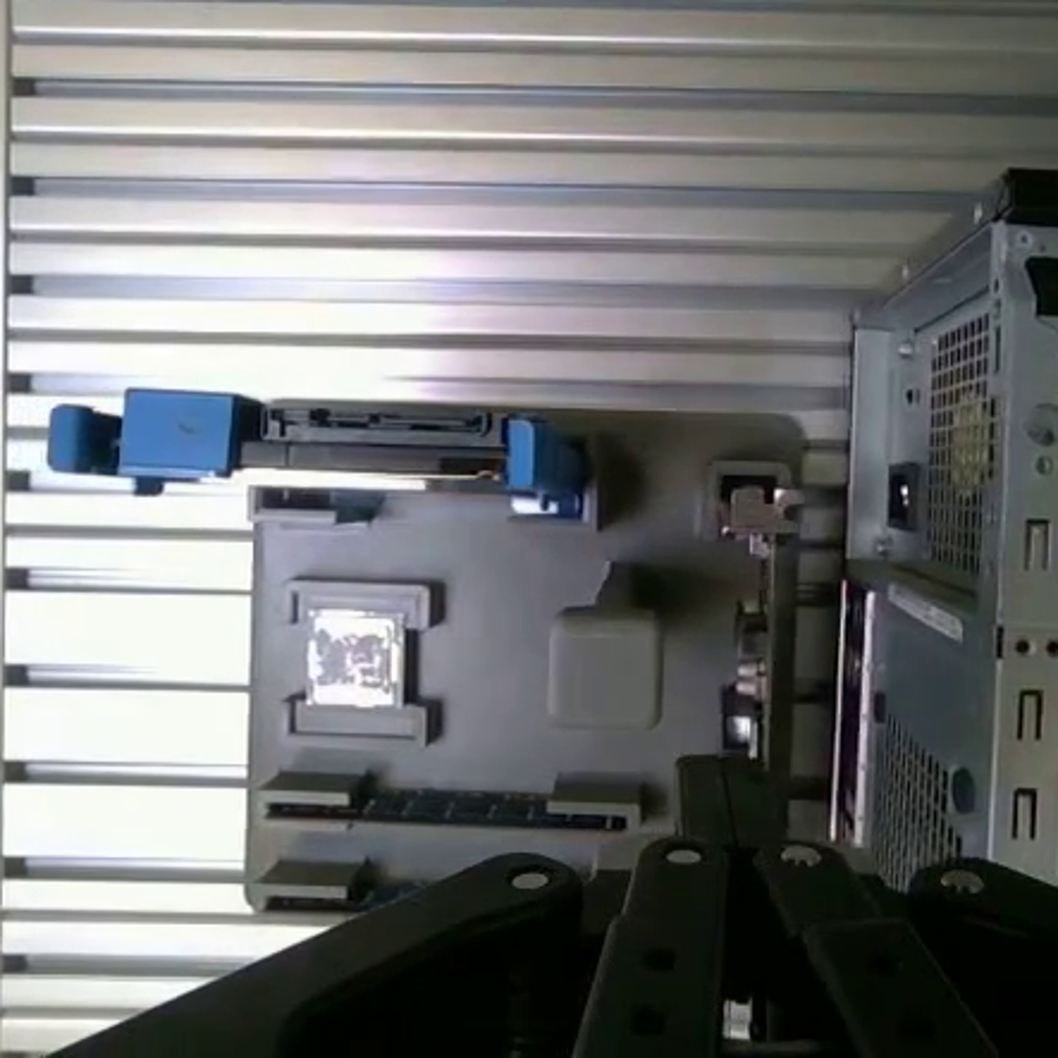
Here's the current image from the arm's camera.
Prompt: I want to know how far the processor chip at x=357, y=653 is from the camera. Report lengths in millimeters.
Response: approximately 360 mm

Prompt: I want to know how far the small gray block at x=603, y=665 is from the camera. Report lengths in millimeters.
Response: approximately 235 mm

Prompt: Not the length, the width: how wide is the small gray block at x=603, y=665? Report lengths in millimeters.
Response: approximately 28 mm

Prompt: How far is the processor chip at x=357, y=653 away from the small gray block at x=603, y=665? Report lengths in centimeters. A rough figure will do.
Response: approximately 16 cm

